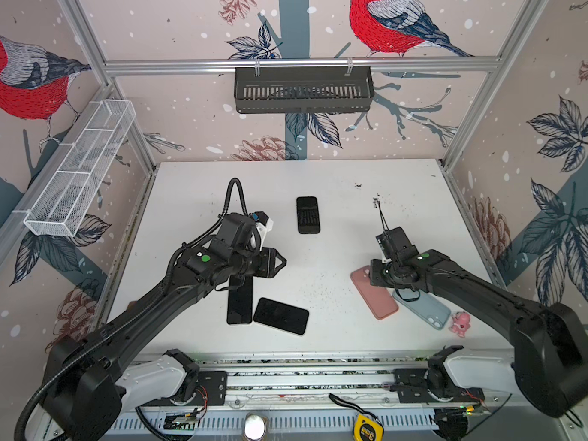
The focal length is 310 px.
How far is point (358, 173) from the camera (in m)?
1.202
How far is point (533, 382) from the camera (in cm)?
43.0
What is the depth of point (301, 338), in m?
0.826
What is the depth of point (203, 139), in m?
1.198
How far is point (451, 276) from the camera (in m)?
0.570
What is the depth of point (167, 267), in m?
0.530
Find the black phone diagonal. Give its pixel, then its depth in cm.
(309, 222), 105.3 cm
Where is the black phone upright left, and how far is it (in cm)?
(240, 304), 87.8 cm
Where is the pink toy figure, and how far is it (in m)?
(460, 325), 0.815 m
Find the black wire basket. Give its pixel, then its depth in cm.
(259, 90), 95.6 cm
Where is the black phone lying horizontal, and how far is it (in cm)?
(280, 319), 83.2 cm
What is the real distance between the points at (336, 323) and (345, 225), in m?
0.337
